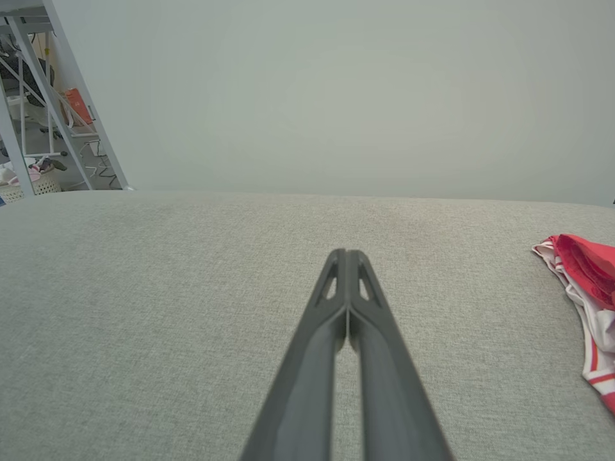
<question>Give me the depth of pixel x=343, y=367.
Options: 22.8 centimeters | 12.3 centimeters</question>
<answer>22.8 centimeters</answer>
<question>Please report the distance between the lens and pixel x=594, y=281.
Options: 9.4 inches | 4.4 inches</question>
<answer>9.4 inches</answer>
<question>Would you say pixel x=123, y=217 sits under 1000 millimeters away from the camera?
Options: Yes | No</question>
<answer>Yes</answer>
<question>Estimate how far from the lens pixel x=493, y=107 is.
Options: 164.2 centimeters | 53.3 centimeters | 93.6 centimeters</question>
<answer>53.3 centimeters</answer>
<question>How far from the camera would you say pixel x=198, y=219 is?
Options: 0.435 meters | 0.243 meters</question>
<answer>0.435 meters</answer>
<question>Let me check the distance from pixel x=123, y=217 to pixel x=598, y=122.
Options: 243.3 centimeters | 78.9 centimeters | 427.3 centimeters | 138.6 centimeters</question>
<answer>78.9 centimeters</answer>
